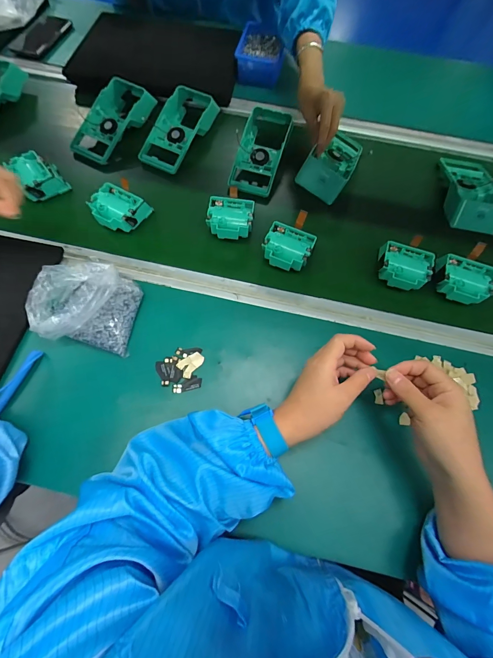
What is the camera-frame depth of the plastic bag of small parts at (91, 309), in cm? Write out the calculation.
Opposite edges: (30, 289), (136, 315)
Real span across the line of sight ≈ 15.3 cm
Apparent span = √((136 - 30)² + (315 - 289)²) = 109 px
Focal length ≈ 310 px
Distance = focal length × real span / apparent span = 310 × 15.3 / 109 = 43.5 cm
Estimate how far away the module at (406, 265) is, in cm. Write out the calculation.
Opposite edges: (378, 260), (434, 260)
Real span across the line of sight ≈ 8.7 cm
Apparent span = 434 - 378 = 56 px
Distance = focal length × real span / apparent span = 310 × 8.7 / 56 = 48.2 cm
